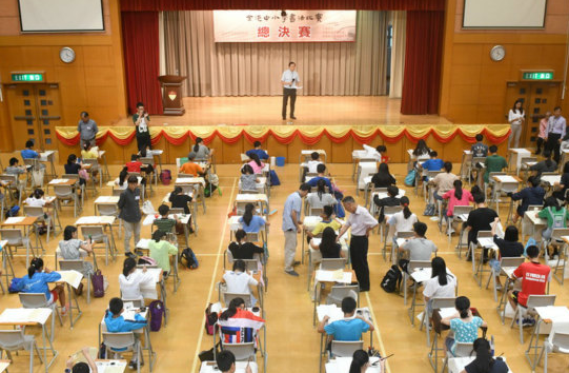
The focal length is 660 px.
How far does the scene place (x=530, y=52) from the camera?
20.4m

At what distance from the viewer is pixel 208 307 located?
33.5 ft

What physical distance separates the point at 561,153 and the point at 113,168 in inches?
506

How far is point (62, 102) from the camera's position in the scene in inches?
814

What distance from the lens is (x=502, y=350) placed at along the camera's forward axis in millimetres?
9979

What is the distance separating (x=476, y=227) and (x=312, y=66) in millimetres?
16289

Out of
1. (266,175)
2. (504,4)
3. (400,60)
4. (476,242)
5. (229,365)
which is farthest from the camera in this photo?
(400,60)

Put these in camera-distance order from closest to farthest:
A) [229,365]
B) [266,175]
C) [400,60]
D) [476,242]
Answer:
[229,365]
[476,242]
[266,175]
[400,60]

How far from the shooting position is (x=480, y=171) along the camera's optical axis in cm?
1731

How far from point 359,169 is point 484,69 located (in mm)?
6570

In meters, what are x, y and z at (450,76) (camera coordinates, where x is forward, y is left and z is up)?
(20.59, -5.25, 3.47)

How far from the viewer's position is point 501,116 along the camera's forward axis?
21042 millimetres

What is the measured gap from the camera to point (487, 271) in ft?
41.1

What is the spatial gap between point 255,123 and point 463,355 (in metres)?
13.6

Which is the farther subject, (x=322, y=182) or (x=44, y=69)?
(x=44, y=69)

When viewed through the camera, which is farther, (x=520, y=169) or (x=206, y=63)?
(x=206, y=63)

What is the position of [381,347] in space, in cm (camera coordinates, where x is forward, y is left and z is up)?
(1009, -148, -245)

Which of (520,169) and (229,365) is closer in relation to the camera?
(229,365)

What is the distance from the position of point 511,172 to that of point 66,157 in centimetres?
1305

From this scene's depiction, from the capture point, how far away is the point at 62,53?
20170mm

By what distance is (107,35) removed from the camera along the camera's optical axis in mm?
20075

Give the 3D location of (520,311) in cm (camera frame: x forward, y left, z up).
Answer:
(995, -356, -188)

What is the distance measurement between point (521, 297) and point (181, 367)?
5164 millimetres
